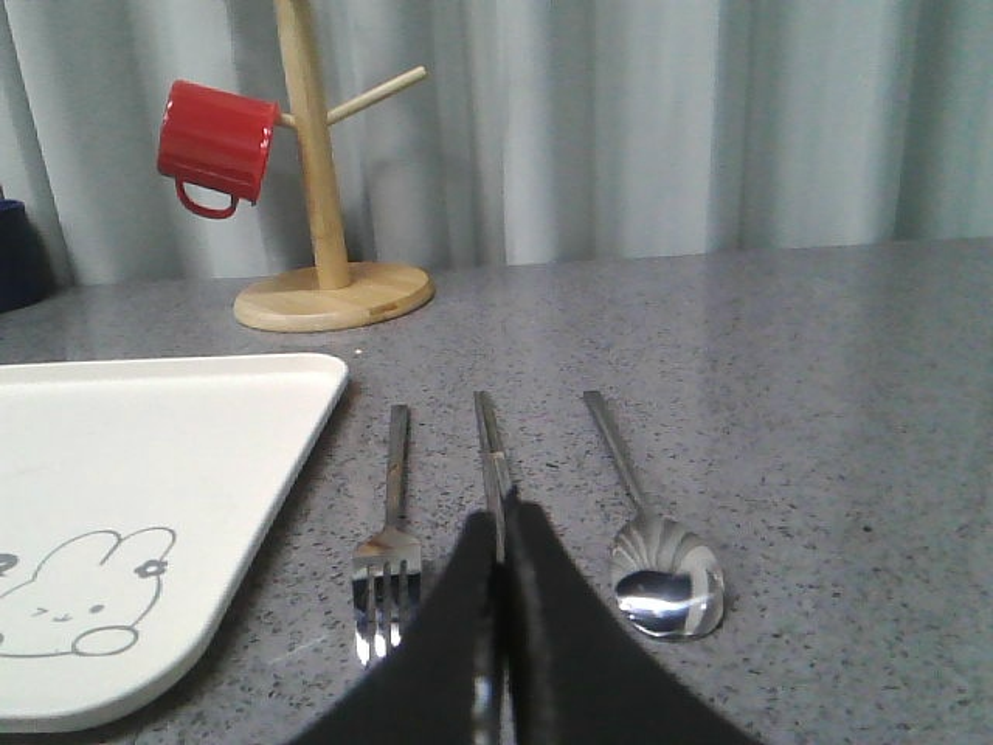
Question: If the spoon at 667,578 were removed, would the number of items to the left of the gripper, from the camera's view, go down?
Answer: no

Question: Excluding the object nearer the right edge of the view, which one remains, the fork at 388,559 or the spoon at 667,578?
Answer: the fork

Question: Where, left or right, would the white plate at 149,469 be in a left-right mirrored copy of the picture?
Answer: right

